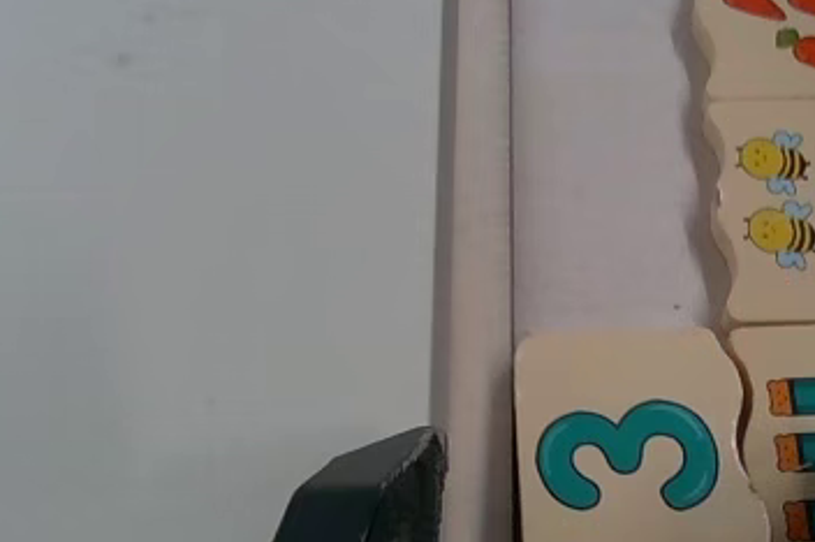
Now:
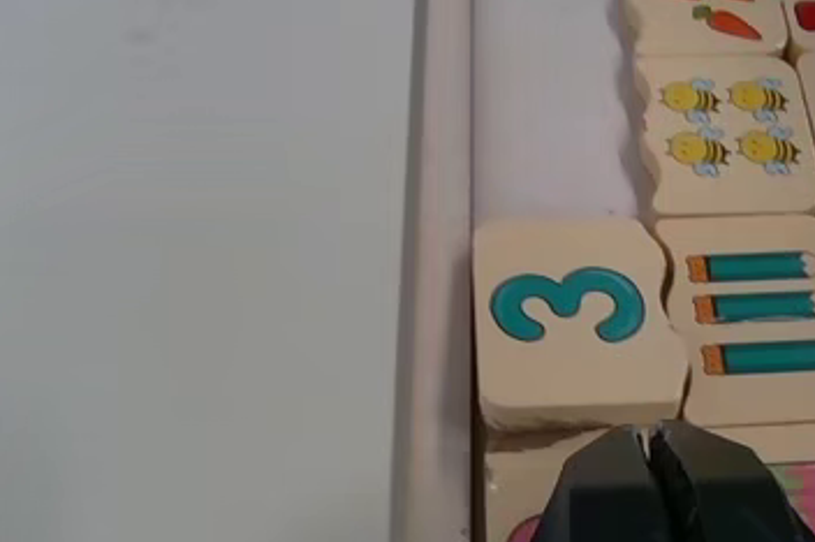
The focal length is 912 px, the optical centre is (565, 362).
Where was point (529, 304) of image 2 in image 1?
[581, 456]
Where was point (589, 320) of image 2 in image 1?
[653, 479]
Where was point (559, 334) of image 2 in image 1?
[617, 499]
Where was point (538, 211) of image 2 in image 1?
[590, 312]
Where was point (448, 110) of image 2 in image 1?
[483, 169]
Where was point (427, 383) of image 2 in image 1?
out of view
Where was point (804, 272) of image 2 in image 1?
out of view
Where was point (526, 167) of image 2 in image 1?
[576, 250]
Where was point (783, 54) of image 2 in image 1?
out of view
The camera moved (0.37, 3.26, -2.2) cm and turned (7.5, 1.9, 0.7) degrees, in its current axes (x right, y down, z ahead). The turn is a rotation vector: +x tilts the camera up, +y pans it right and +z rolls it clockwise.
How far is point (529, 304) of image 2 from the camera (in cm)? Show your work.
Match in image 1: (581, 456)
Lens distortion: small
With the camera's turn undone = (581, 456) rotated by (-7.5, -1.9, -0.7) degrees = (553, 579)
Shift in y = 579 - 304 = 275 px
Pixels from centre = 579 - 362 = 217 px
Depth = (focal length * move down - pixels from centre * move ahead) / shift = (912 * 3.26 - 217 * (-2.2)) / 275 = (2973.12 - (-477.4)) / 275 = 3450.52 / 275 = 12.5 cm
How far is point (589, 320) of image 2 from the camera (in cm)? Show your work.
Match in image 1: (653, 479)
Lens distortion: small
With the camera's turn undone = (653, 479) rotated by (-7.5, -1.9, -0.7) degrees = (627, 602)
Shift in y = 602 - 320 = 282 px
Pixels from centre = 602 - 362 = 240 px
Depth = (focal length * move down - pixels from centre * move ahead) / shift = (912 * 3.26 - 240 * (-2.2)) / 282 = (2973.12 - (-528)) / 282 = 3501.12 / 282 = 12.4 cm
